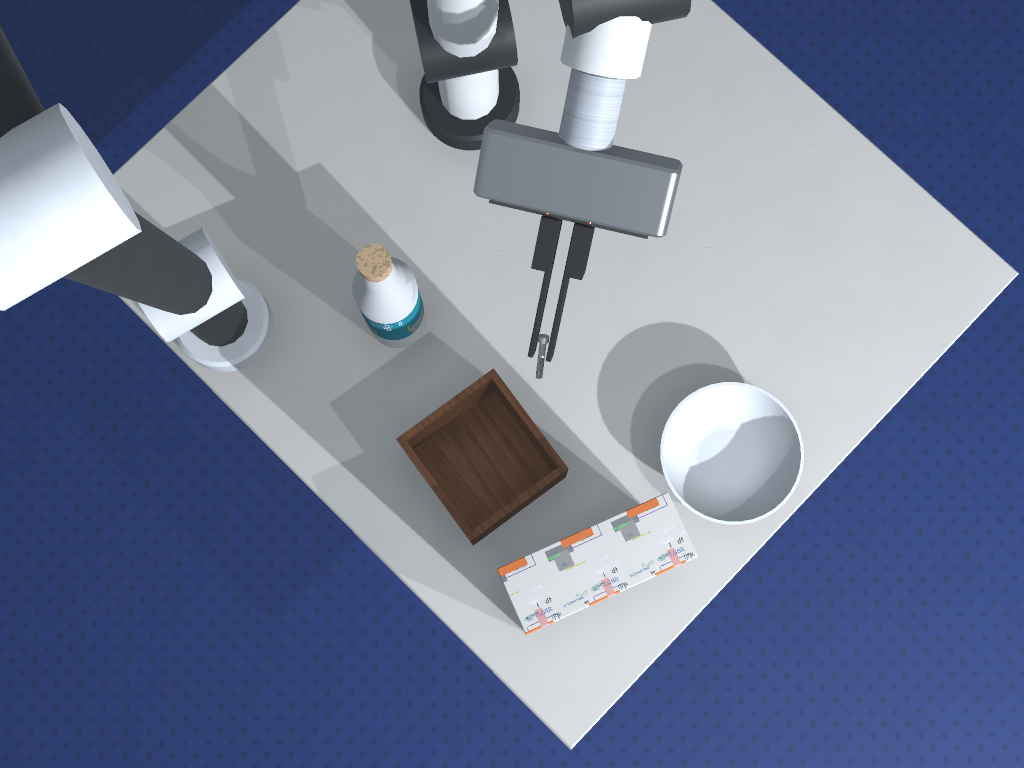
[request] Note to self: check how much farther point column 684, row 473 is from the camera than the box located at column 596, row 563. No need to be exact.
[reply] Roughly 0.2m.
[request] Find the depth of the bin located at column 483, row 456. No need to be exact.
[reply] Roughly 1.3m.
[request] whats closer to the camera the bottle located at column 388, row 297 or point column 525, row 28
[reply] The bottle located at column 388, row 297.
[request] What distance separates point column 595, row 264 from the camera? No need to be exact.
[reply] Roughly 1.4m.
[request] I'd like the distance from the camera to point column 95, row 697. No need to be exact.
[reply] Roughly 1.9m.
